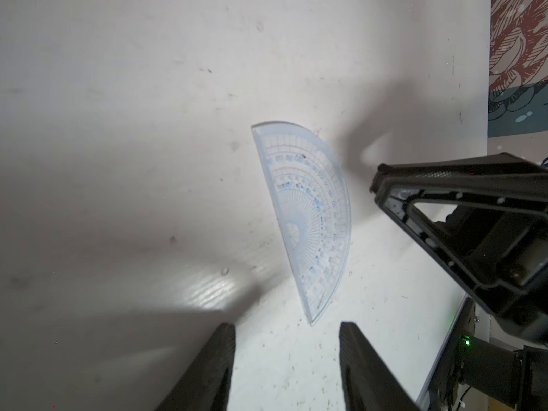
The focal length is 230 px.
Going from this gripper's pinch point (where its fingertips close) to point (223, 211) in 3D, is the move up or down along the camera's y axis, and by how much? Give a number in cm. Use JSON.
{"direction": "up", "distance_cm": 4.7}

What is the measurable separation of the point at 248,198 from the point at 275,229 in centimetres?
2.1

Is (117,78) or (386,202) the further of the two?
(386,202)

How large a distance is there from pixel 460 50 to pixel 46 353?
433 millimetres

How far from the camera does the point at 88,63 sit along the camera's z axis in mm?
66

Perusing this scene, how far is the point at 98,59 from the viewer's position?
6.7cm

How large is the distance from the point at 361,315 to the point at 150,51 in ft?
0.606

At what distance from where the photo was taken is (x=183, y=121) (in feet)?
0.269

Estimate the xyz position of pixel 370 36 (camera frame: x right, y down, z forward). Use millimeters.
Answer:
(65, -107, 149)

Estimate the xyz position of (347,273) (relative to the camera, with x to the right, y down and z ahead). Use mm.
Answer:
(50, 43, 153)

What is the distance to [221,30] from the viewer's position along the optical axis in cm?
8.7

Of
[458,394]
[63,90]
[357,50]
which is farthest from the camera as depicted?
[458,394]

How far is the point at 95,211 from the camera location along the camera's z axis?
0.070m

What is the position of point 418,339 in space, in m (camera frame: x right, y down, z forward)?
(0.161, 0.139, 0.248)

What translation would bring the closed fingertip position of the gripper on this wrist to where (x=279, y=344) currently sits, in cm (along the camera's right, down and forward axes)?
(-0.3, 1.8, 2.4)

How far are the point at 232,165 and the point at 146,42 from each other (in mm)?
45

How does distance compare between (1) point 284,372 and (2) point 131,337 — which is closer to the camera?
(2) point 131,337

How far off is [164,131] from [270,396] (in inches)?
4.94

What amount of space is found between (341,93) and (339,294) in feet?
0.387

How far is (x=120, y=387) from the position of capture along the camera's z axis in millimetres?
79

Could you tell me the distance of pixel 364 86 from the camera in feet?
0.485

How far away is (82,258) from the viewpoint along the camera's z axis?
70 mm

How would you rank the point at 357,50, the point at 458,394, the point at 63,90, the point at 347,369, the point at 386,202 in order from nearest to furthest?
the point at 63,90 → the point at 347,369 → the point at 386,202 → the point at 357,50 → the point at 458,394

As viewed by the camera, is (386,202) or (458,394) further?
(458,394)

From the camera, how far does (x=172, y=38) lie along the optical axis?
78 mm

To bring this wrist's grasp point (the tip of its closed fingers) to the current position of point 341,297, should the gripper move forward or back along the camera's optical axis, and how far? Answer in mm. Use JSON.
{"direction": "forward", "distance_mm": 55}

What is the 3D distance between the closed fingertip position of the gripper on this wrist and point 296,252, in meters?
0.037
